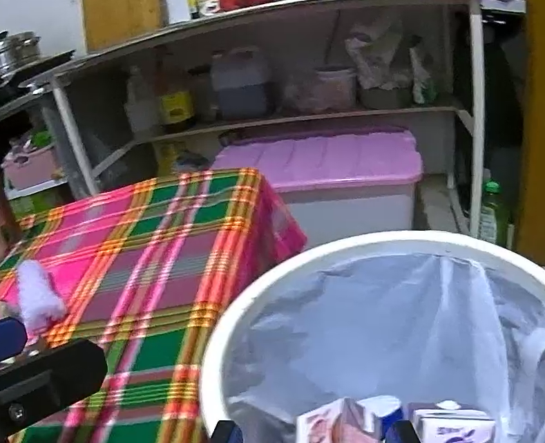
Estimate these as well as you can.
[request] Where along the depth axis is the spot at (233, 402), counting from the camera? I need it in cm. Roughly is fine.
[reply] 23 cm
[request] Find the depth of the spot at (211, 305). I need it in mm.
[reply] 303 mm
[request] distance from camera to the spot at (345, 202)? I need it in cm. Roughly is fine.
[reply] 94 cm
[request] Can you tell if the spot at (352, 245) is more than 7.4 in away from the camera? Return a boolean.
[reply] true
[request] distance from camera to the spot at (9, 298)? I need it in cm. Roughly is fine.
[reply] 39 cm
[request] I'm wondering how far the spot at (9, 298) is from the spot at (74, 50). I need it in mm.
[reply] 1251 mm
